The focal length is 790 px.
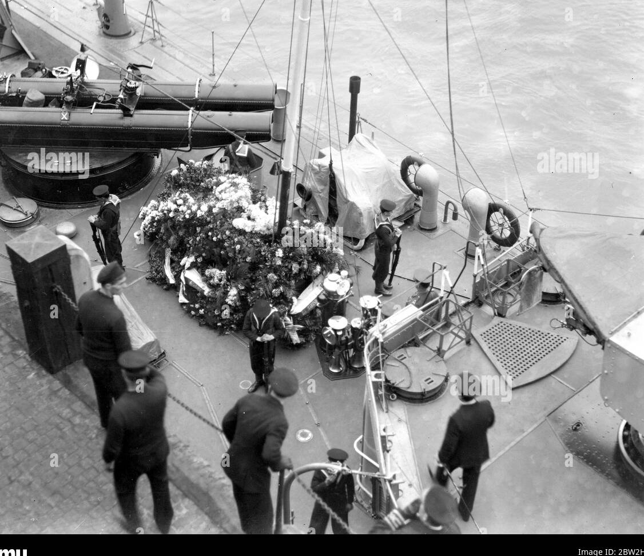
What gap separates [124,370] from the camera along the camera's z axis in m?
6.46

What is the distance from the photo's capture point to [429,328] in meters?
9.88

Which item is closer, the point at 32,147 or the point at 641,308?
the point at 641,308

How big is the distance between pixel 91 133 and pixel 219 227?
359 cm

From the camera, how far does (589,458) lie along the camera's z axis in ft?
29.6

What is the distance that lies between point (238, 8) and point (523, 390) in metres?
17.2

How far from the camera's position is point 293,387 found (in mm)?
6463

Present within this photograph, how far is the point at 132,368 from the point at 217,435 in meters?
3.43

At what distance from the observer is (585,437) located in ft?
30.5

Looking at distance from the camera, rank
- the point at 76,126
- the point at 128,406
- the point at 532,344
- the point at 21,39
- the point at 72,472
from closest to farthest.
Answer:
the point at 128,406 → the point at 72,472 → the point at 532,344 → the point at 76,126 → the point at 21,39

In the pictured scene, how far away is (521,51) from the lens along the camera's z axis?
850 inches

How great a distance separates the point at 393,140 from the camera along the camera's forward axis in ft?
58.4

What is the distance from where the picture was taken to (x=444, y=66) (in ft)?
68.0

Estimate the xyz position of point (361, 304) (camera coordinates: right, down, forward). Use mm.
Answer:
(512, 346, 10233)

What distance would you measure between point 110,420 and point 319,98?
12969mm

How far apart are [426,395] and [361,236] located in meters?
4.05

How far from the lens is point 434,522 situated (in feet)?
20.8

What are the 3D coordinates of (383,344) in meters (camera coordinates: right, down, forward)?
(0.75, 0.81, 9.75)

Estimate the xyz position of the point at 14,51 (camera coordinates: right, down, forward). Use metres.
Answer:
(-6.72, -4.97, 17.18)

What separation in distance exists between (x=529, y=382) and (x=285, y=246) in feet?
12.7

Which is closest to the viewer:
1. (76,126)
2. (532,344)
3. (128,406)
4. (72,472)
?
(128,406)

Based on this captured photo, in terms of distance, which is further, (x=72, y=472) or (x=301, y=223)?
(x=301, y=223)

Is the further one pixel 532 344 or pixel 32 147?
pixel 32 147
